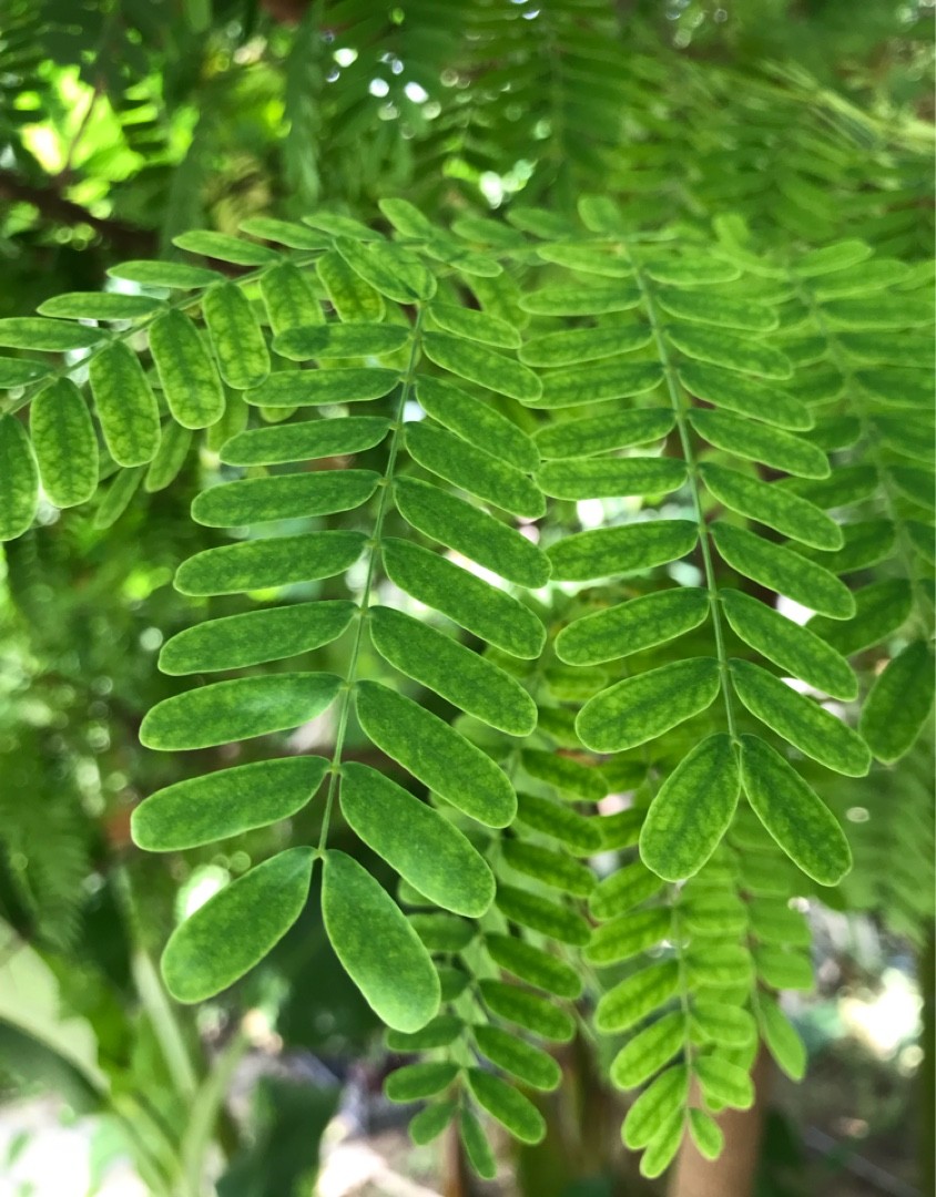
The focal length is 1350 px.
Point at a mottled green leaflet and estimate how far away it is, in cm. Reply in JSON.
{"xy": [236, 708], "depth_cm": 13.8}
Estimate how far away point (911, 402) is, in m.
0.17
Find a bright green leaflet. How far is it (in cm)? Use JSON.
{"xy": [376, 944], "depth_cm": 12.7}
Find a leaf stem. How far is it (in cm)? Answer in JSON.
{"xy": [370, 581], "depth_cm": 14.3}
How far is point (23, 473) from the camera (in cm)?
14.8
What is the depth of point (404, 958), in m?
0.13
